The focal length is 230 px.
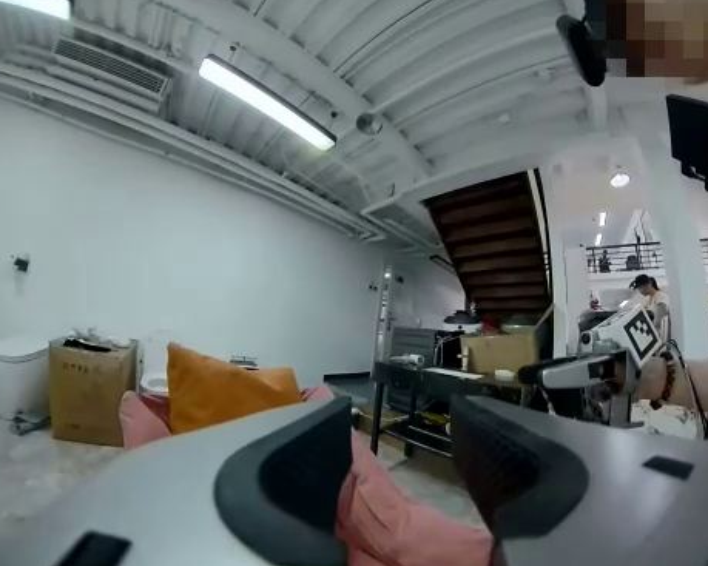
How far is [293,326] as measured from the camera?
9.920 ft

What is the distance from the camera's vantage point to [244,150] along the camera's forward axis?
2.567m

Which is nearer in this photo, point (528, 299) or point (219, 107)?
point (219, 107)

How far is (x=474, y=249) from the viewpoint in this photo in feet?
9.554

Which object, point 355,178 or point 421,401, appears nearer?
point 421,401

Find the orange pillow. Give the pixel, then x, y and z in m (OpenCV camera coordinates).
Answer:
(218, 384), at (-0.310, 0.224, 0.478)

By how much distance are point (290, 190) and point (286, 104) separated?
47.36 inches

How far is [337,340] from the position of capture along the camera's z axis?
11.183ft

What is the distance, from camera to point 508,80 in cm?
116.4

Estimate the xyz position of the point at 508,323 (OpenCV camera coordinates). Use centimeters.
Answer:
(167.7, 45.2, 216.8)

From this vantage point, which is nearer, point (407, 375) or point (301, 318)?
point (407, 375)

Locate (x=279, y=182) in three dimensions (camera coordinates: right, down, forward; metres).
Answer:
(-0.864, -1.126, 2.532)

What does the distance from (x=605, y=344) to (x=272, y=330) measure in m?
3.012

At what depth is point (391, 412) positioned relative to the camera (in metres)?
2.113

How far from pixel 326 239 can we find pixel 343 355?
1.751 metres

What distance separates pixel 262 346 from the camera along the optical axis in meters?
2.752

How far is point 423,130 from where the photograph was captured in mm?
1906

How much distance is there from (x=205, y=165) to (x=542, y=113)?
3.386 meters
